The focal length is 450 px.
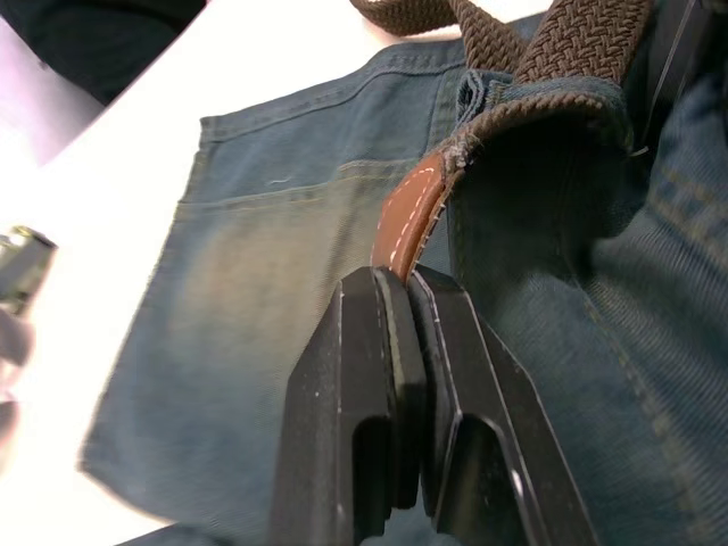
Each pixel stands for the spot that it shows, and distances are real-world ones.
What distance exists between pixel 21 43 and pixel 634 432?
94.0 cm

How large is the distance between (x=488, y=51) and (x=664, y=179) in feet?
0.215

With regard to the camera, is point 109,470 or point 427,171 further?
point 109,470

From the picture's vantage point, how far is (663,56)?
13.1cm

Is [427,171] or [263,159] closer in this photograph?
[427,171]

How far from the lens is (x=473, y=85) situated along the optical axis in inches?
4.96

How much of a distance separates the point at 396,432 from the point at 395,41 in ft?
0.883

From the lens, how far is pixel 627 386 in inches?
4.38

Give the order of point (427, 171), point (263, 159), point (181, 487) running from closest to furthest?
point (427, 171) < point (181, 487) < point (263, 159)

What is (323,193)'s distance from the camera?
24.9 centimetres

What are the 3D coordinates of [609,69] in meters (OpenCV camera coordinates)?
(0.066, -0.054, 0.118)

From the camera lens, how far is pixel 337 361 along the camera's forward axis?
2.44 inches

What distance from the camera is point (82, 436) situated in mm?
330

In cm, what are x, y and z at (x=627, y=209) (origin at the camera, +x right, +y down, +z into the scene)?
(7.7, -1.8, 12.9)

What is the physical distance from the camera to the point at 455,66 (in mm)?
224

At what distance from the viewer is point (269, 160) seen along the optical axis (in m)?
0.304

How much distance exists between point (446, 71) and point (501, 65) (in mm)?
95

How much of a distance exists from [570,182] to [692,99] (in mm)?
41

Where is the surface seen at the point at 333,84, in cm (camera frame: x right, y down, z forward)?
(-1.9, -12.3, 29.4)

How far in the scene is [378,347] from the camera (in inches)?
2.52

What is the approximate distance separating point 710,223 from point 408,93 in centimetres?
16.4

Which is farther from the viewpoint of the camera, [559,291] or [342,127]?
[342,127]

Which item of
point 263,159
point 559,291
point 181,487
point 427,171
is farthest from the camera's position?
point 263,159
